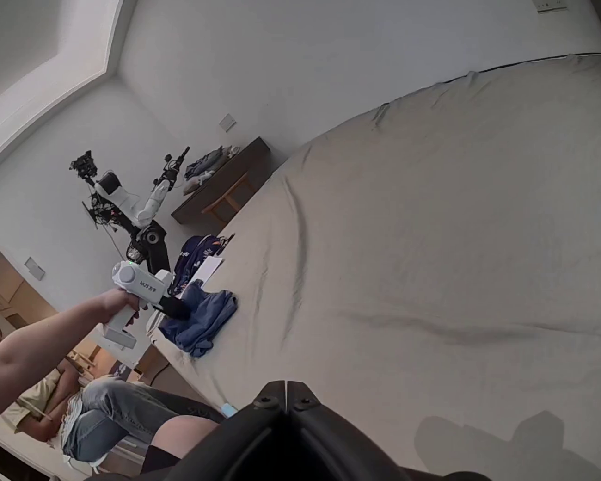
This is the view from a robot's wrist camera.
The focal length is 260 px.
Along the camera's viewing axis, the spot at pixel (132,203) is 136.4 cm out.
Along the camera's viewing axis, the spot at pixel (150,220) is 142.7 cm out.
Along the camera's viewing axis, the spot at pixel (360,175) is 73.6 cm out.
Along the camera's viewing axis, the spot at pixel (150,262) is 156.6 cm out.
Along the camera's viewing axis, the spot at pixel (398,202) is 51.0 cm out.
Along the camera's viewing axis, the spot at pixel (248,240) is 92.2 cm out.
